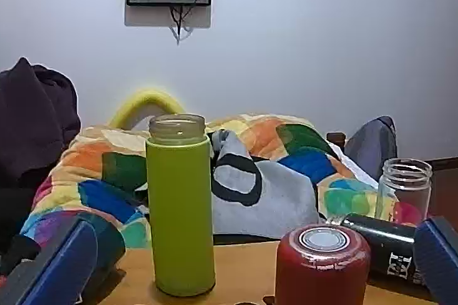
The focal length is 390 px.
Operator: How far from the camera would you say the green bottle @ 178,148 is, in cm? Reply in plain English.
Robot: The distance from the camera to the green bottle @ 178,148 is 33.5 cm.
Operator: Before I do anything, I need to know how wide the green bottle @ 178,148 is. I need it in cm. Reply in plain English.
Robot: The green bottle @ 178,148 is roughly 5.9 cm across.
